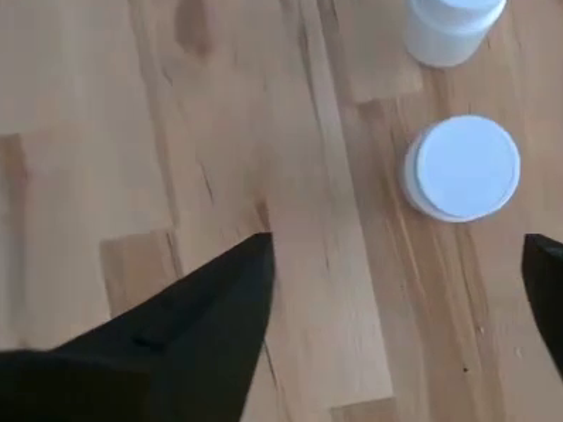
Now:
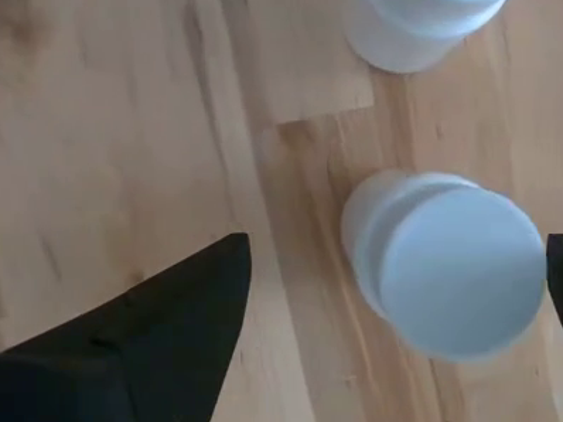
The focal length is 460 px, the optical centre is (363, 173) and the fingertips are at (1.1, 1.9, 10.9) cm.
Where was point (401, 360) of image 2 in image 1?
[439, 261]
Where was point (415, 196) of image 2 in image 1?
[434, 130]
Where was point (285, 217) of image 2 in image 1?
[361, 168]
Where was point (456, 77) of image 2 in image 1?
[482, 72]
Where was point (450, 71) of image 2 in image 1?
[478, 67]
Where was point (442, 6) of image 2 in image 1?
[456, 12]
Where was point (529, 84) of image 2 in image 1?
[538, 76]
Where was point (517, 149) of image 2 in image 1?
[529, 123]
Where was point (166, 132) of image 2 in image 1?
[284, 109]
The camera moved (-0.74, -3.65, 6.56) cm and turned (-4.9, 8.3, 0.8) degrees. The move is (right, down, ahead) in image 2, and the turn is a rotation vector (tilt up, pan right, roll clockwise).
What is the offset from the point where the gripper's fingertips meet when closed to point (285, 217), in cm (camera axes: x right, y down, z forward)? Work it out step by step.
In image 1: (361, 168)
Lens distortion: small
With the camera's turn undone = (361, 168) rotated by (4.9, -8.3, -0.8) degrees = (293, 129)
Parallax in y = 129 − 217 = -88 px
Pixels from centre = 129 − 173 = -44 px
Depth = (focal length × move down − pixels from centre × move ahead) ÷ parallax = (460 × (-3.65) − (-44) × 6.56) ÷ (-88) = (-1679 − (-288.64)) ÷ (-88) = -1390.36 ÷ (-88) = 15.8 cm
Right of the camera = (x − centre x) × depth ÷ focal length = (285 − 363) × 15.8 ÷ 460 = -2.7 cm
Down from the camera = (y − centre y) × depth ÷ focal length = (217 − 173) × 15.8 ÷ 460 = 1.5 cm
From the fingertips = (right, down, depth) − fingertips = (-2.7, 1.5, 15.8) − (1.1, 1.9, 10.9) = (-3.8, -0.4, 4.9) cm
Would closing now pinch that exact spot? no
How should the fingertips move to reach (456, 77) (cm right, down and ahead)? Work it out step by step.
In image 1: (482, 72)
Lens distortion: small
With the camera's turn undone = (482, 72) rotated by (4.9, -8.3, -0.8) degrees = (413, 32)
Parallax in y = 32 − 77 = -45 px
Pixels from centre = 32 − 173 = -141 px
Depth = (focal length × move down − pixels from centre × move ahead) ÷ parallax = (460 × (-3.65) − (-141) × 6.56) ÷ (-45) = (-1679 − (-924.96)) ÷ (-45) = -754.04 ÷ (-45) = 16.8 cm
Right of the camera = (x − centre x) × depth ÷ focal length = (456 − 363) × 16.8 ÷ 460 = 3.4 cm
Down from the camera = (y − centre y) × depth ÷ focal length = (77 − 173) × 16.8 ÷ 460 = -3.5 cm
From the fingertips = (right, down, depth) − fingertips = (3.4, -3.5, 16.8) − (1.1, 1.9, 10.9) = (2.3, -5.4, 5.9) cm
Would closing now pinch that exact spot? no
